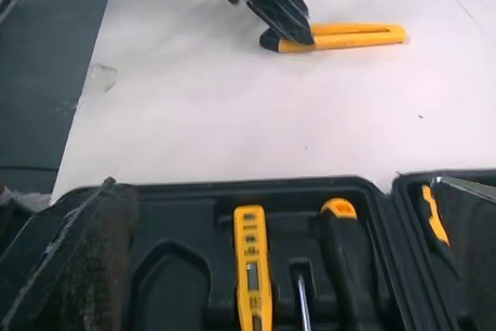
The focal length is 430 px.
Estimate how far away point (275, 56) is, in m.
0.39
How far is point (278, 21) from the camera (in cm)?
36.7
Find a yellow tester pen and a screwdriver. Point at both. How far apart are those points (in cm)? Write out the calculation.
Yellow tester pen: pixel (249, 217), depth ≈ 24.2 cm
Screwdriver: pixel (347, 251), depth ≈ 22.2 cm
Difference in the image plane ≈ 5.4 cm
Depth difference = 24.2 - 22.2 = 2.0 cm
Straight-line distance = sqrt(difference in the image plane^2 + depth difference^2) = sqrt(5.4^2 + 2.0^2) = 5.8 cm
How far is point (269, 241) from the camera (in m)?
0.24
